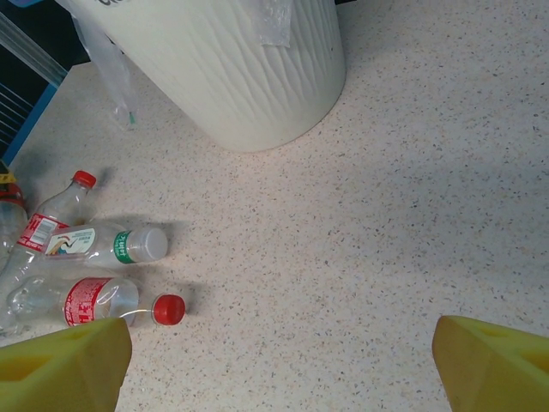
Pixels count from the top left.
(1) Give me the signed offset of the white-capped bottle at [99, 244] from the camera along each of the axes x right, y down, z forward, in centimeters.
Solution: (-20.7, 4.1, 39.3)
